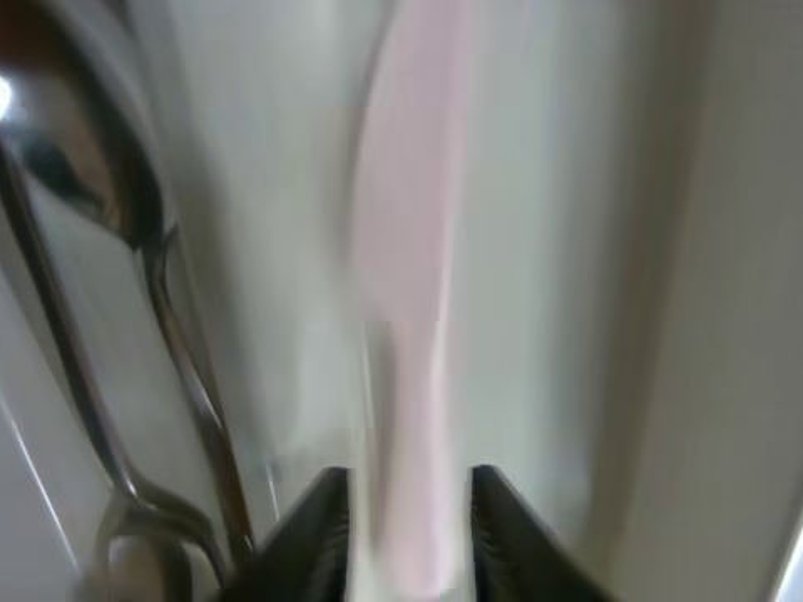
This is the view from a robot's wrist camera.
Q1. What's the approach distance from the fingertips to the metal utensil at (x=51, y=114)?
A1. About 5.2 cm.

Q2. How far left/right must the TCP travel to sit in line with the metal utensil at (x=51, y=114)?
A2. Left by 7.9 cm.

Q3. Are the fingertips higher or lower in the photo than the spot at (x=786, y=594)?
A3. Higher.

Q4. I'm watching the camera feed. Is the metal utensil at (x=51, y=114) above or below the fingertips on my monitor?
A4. Above.

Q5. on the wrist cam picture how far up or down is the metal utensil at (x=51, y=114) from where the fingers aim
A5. Up by 5.7 cm.

